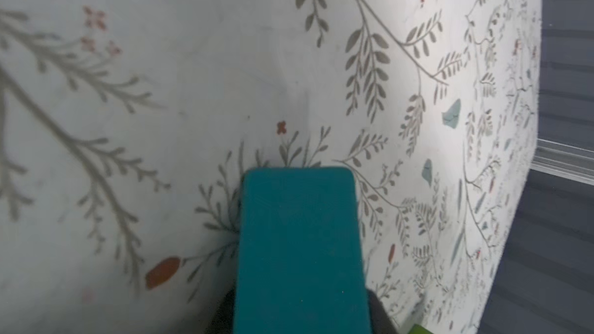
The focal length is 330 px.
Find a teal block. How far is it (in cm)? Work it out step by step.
Position in the image: (300, 310)
Edge pixels: (239, 265), (361, 260)
Size in pixels = √((361 - 239)² + (265 - 260)²) = 122 px
True size ≈ 2.9 cm
Depth = focal length · true size / size in pixels = 330 · 2.9 / 122 = 7.8 cm
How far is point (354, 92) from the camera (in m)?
0.119
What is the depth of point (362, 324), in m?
0.073
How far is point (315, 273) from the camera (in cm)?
7.6
